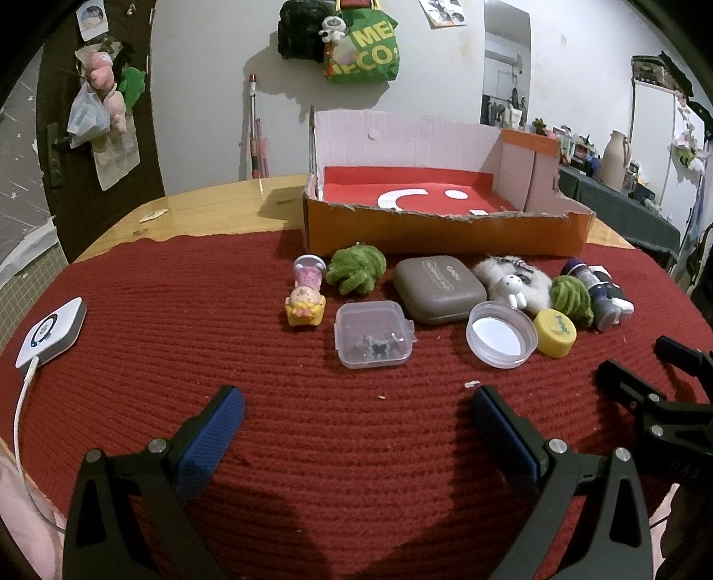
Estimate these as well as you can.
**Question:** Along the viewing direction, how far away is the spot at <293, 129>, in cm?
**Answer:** about 109.3 cm

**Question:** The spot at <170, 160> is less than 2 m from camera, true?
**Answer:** yes

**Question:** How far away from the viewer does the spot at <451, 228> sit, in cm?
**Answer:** about 17.4 cm

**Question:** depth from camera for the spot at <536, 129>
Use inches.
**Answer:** about 39.1 in

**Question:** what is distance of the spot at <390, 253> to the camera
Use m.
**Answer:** about 0.201 m

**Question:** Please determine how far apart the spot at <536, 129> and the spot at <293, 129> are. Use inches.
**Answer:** about 50.3 in

